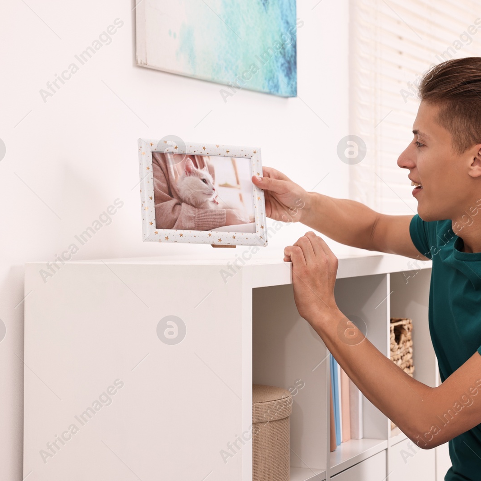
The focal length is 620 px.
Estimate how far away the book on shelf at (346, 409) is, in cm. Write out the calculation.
Endpoints: (344, 371), (346, 441)
True span ≈ 16.1 cm
Span in pixels = sqrt((346 - 344)^2 + (441 - 371)^2) = 70 px
Depth = focal length * true span / span in pixels = 620 * 16.1 / 70 = 142.6 cm
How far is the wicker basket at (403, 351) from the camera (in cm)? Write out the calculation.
Endpoints: (407, 317), (409, 375)
True span ≈ 14.7 cm
Span in pixels = sqrt((409 - 407)^2 + (375 - 317)^2) = 58 px
Depth = focal length * true span / span in pixels = 620 * 14.7 / 58 = 157.1 cm
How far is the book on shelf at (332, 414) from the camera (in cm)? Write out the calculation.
Endpoints: (331, 378), (330, 451)
True span ≈ 16.2 cm
Span in pixels = sqrt((331 - 330)^2 + (451 - 378)^2) = 73 px
Depth = focal length * true span / span in pixels = 620 * 16.2 / 73 = 137.6 cm
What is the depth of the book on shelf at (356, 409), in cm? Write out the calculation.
Endpoints: (353, 383), (355, 438)
True span ≈ 13.0 cm
Span in pixels = sqrt((355 - 353)^2 + (438 - 383)^2) = 55 px
Depth = focal length * true span / span in pixels = 620 * 13.0 / 55 = 146.5 cm
